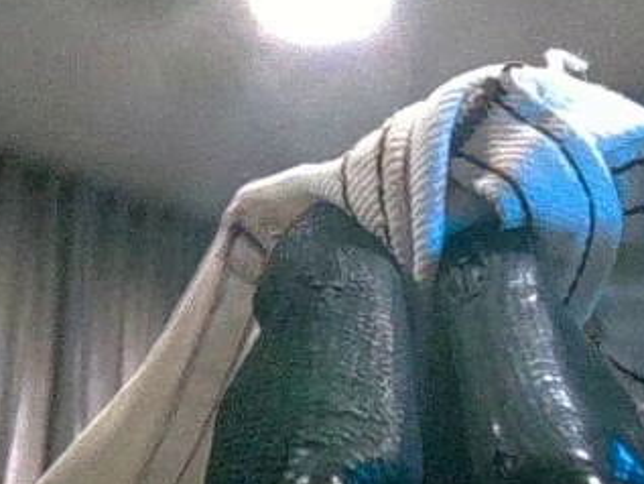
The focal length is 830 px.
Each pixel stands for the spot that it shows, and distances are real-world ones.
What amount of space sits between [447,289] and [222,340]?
0.142 ft

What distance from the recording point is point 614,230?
0.290 ft

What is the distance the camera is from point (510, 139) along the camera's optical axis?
0.288ft

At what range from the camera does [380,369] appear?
66 millimetres

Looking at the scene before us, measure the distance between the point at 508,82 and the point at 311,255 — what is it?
3.2 centimetres

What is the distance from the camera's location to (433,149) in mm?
85

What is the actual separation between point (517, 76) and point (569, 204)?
17 millimetres

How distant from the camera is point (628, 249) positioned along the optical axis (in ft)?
0.32

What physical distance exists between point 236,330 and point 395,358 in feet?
0.15

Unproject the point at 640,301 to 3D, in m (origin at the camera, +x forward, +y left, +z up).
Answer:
(0.100, -0.039, -0.007)

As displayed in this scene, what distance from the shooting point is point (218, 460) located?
2.61 inches

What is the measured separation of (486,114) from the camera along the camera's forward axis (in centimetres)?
9.1

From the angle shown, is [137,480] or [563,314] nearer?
[563,314]

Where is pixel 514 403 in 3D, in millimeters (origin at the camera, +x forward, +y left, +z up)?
(64, -15, -12)

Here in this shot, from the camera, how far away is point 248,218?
111mm

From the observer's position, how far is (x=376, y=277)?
7.5 centimetres

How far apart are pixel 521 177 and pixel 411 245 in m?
0.01

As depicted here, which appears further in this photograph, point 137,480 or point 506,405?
point 137,480

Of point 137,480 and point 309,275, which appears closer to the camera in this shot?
point 309,275

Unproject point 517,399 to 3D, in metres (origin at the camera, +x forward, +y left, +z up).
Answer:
(0.064, -0.015, -0.012)
